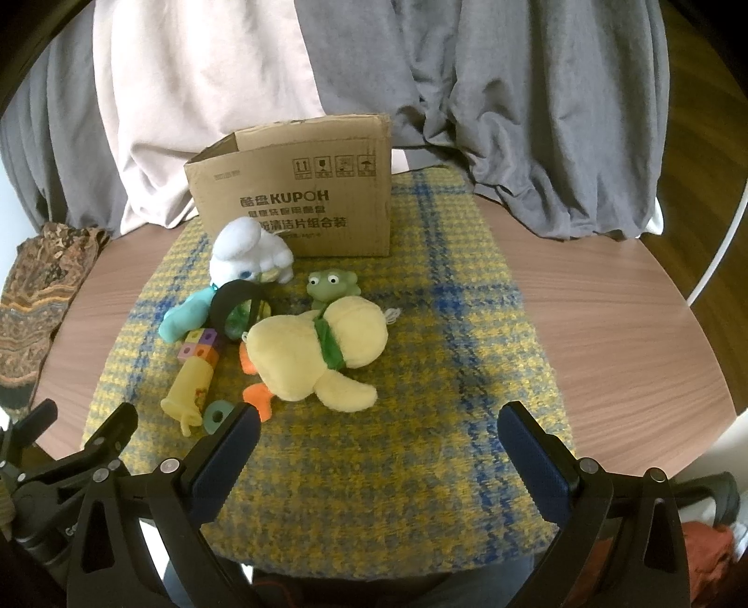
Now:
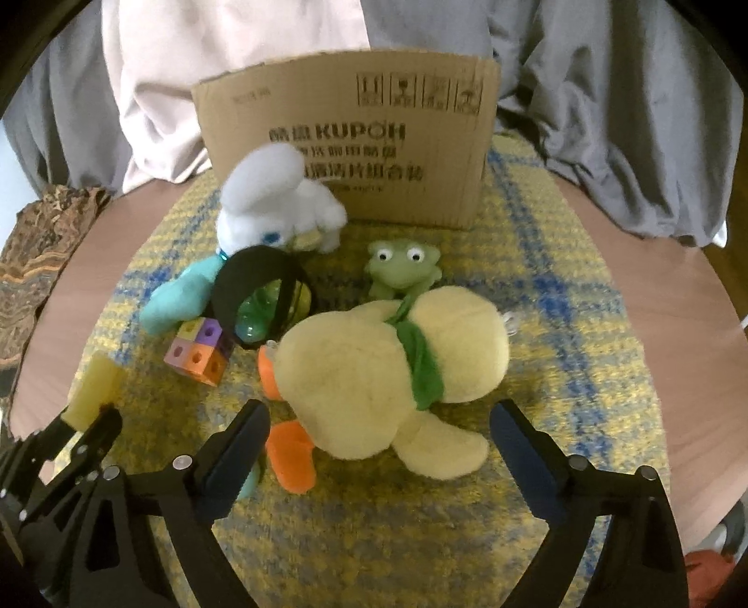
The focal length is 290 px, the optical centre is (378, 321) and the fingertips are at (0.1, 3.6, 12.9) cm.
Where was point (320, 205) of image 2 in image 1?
[276, 251]
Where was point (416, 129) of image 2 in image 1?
[335, 192]
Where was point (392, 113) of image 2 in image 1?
[318, 183]
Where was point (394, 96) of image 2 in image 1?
[318, 171]
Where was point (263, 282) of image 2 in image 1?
[241, 302]
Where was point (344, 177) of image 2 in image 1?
[293, 228]
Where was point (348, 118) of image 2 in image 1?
[290, 189]
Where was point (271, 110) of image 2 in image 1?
[241, 185]
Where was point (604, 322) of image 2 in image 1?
[495, 313]
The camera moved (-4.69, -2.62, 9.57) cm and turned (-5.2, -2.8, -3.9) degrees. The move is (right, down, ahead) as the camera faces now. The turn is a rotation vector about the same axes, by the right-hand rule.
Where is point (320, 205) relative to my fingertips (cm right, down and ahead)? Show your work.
Match in image 1: (276, 251)
Lens distortion: too large to triangulate
Depth ≈ 17.8 cm
Right of the camera ≈ -3.8 cm
Down from the camera ≈ -7.7 cm
From the fingertips = (right, down, depth) - fingertips = (-3.8, -7.7, 17.8) - (0.1, 3.6, 12.9) = (-3.9, -11.3, 4.9) cm
Between the fingers? no
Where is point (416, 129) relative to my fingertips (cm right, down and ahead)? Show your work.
Match in image 1: (335, 192)
Lens distortion: too large to triangulate
Depth ≈ 16.8 cm
Right of the camera ≈ 2.7 cm
Down from the camera ≈ -13.4 cm
From the fingertips = (right, down, depth) - fingertips = (2.7, -13.4, 16.8) - (0.1, 3.6, 12.9) = (2.6, -17.0, 3.9) cm
Between the fingers? no
